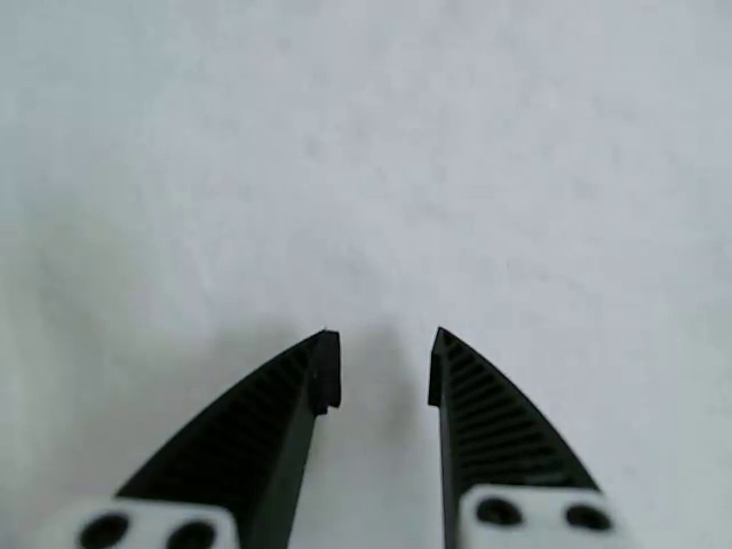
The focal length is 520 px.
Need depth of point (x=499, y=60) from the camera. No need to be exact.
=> I'd estimate 0.15 m.
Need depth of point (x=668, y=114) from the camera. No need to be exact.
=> I'd estimate 0.14 m.
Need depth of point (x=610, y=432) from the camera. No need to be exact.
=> I'd estimate 0.14 m.
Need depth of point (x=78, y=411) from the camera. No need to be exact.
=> I'd estimate 0.15 m.
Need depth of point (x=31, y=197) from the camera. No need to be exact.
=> I'd estimate 0.16 m.
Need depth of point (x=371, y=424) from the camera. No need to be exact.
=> I'd estimate 0.14 m.
